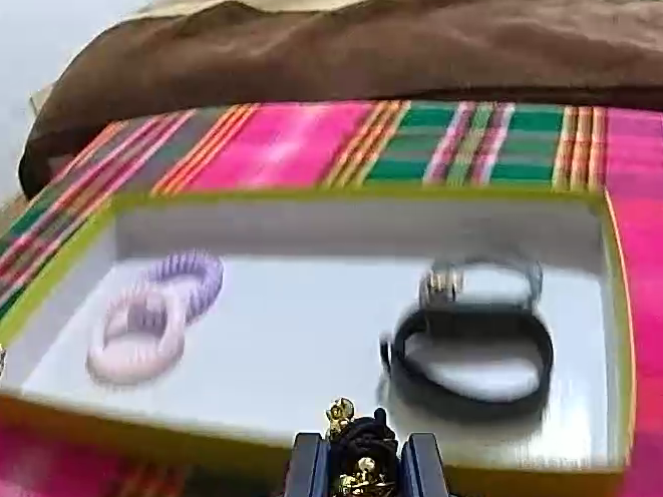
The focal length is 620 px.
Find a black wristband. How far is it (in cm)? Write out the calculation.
Pixel: (465, 325)
Opposite edges: (383, 363), (553, 363)
Apparent size = 553 - 383 = 170 px
True size ≈ 6.7 cm
Distance from the camera = focal length · true size / apparent size = 620 · 6.7 / 170 = 24.4 cm
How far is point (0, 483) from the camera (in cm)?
23.9
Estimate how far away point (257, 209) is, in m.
0.329
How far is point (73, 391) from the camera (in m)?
0.275
